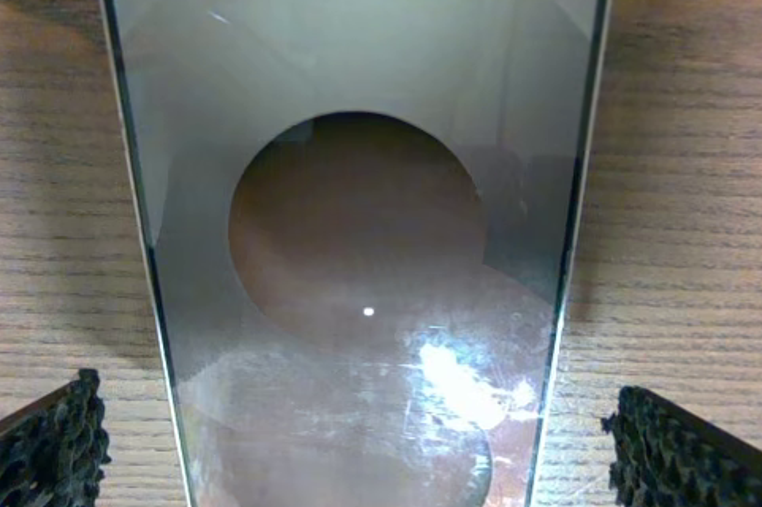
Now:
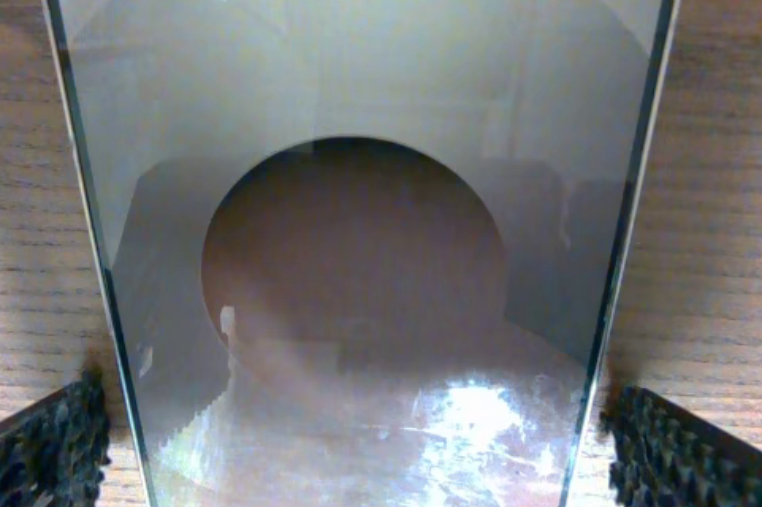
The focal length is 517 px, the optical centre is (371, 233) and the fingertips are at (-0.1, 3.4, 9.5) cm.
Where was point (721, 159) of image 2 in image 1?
[660, 128]
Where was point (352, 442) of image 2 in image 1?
[357, 380]
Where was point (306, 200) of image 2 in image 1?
[314, 169]
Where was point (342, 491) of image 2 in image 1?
[349, 426]
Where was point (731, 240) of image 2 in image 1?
[671, 197]
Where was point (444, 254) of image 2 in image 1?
[431, 213]
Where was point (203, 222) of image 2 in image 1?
[230, 186]
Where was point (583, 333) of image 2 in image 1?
[549, 275]
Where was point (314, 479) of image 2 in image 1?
[324, 415]
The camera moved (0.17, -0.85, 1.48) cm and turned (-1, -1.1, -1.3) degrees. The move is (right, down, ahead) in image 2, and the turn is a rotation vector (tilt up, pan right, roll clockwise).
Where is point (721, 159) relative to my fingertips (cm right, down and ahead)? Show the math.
Same point in image 1: (660, 128)
Lens distortion: small
With the camera's turn undone = (660, 128) rotated by (1, 1.1, 1.3) degrees = (677, 124)
Parallax in x = 677 − 721 = -44 px
Pixels from centre = 677 − 371 = 306 px
Depth = (focal length × move right − pixels from centre × move ahead) / parallax = (517 × 0.17 − 306 × 1.48) / (-44) = (87.89 − 452.88) / (-44) = -364.99 / (-44) = 8.3 cm
Right of the camera = (x − centre x) × depth / focal length = (721 − 371) × 8.3 / 517 = 5.6 cm
Down from the camera = (y − centre y) × depth / focal length = (159 − 233) × 8.3 / 517 = -1.2 cm
Offset = (right, down, depth) − fingertips = (5.6, -1.2, 8.3) − (-0.1, 3.4, 9.5) = (5.7, -4.6, -1.2) cm
Between the fingers? no
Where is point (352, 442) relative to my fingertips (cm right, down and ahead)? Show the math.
Same point in image 1: (357, 380)
Lens distortion: small
With the camera's turn undone = (357, 380) rotated by (1, 1.1, 1.3) degrees = (364, 370)
Parallax in y = 370 − 442 = -72 px
Pixels from centre = 370 − 233 = 137 px
Depth = (focal length × move down − pixels from centre × move ahead) / parallax = (517 × (-0.85) − 137 × 1.48) / (-72) = (-439.45 − 202.76) / (-72) = -642.21 / (-72) = 8.9 cm
Right of the camera = (x − centre x) × depth / focal length = (352 − 371) × 8.9 / 517 = -0.3 cm
Down from the camera = (y − centre y) × depth / focal length = (442 − 233) × 8.9 / 517 = 3.6 cm
Offset = (right, down, depth) − fingertips = (-0.3, 3.6, 8.9) − (-0.1, 3.4, 9.5) = (-0.2, 0.2, -0.6) cm
Between the fingers? yes
